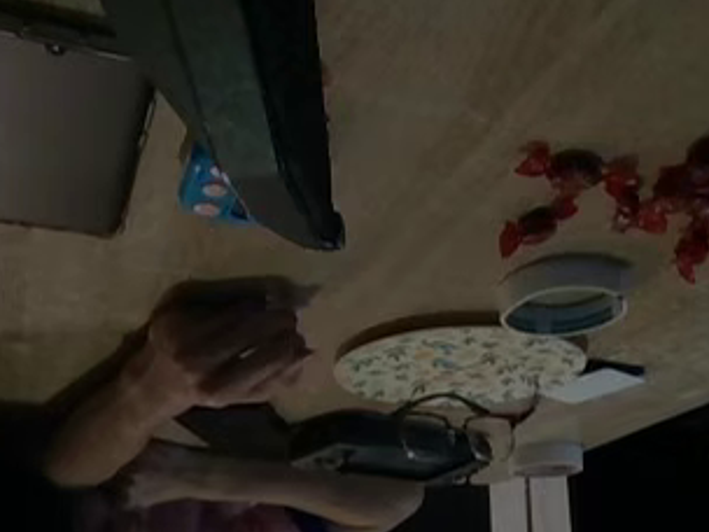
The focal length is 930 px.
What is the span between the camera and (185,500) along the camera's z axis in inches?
37.55

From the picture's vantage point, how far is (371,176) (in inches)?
17.73

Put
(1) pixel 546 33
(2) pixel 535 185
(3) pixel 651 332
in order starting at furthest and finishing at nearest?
1. (3) pixel 651 332
2. (2) pixel 535 185
3. (1) pixel 546 33

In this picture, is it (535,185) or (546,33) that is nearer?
(546,33)

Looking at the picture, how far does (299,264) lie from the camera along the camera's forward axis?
543 mm

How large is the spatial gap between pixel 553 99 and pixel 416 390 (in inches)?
15.69

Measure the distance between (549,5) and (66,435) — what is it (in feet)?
1.853

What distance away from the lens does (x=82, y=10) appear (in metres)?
0.340

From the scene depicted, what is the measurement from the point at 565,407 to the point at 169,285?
421 millimetres

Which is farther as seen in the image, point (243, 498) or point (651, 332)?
point (243, 498)

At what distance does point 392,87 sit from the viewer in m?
0.386

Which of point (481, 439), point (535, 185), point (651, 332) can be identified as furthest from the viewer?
point (481, 439)

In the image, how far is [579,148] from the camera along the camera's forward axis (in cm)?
43.0

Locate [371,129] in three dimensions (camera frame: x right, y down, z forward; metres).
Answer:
(0.009, -0.059, 0.415)

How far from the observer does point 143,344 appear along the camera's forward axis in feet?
2.149

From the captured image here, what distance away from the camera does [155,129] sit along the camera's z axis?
410 millimetres

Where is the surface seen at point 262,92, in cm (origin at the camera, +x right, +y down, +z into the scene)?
(-0.7, -1.4, 7.9)

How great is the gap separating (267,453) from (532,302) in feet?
1.296

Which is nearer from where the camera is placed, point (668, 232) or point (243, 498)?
point (668, 232)

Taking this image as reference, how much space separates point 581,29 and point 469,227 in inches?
6.52

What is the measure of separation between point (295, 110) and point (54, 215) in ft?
1.305

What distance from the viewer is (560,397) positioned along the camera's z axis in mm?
791

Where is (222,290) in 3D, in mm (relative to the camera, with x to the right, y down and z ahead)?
(-78, 15, 574)
